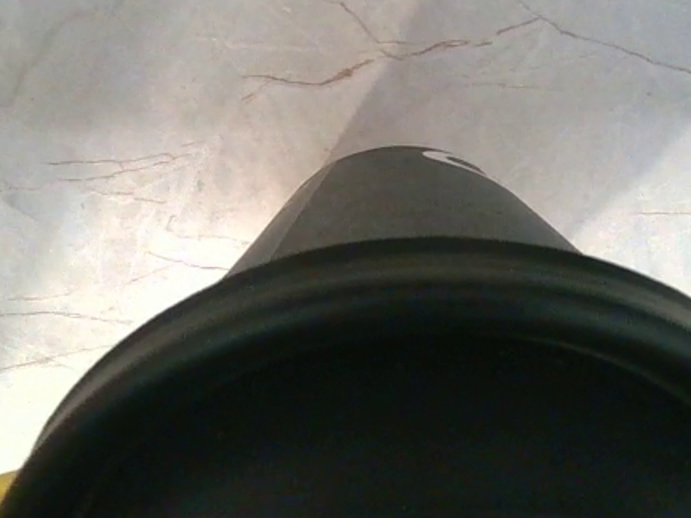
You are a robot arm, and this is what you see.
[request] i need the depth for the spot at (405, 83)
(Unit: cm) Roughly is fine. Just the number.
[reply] 15
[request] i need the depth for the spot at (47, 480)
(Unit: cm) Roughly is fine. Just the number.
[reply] 6
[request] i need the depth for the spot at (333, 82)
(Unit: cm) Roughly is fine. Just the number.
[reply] 15
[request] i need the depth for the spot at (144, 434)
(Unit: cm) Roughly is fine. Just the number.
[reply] 5
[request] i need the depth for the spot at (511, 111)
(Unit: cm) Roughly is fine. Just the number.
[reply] 15
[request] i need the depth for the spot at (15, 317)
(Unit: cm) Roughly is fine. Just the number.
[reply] 18
